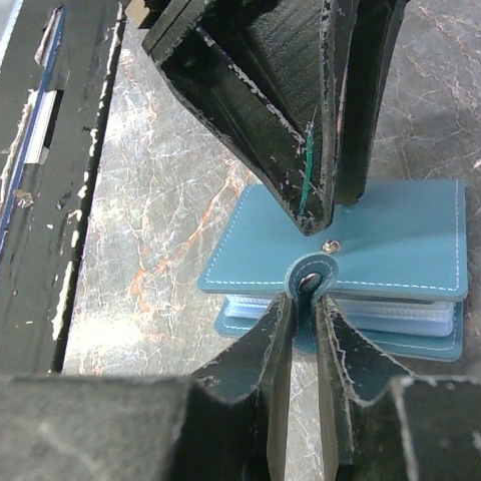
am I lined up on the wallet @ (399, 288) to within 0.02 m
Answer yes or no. No.
